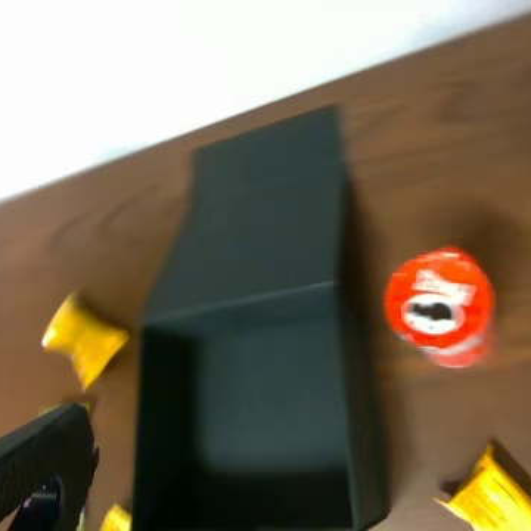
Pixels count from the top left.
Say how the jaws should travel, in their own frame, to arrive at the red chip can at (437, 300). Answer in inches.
You'd move 3.2 inches to the right, 3.6 inches down and 8.8 inches forward.
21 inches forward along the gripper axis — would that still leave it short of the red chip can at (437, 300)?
no
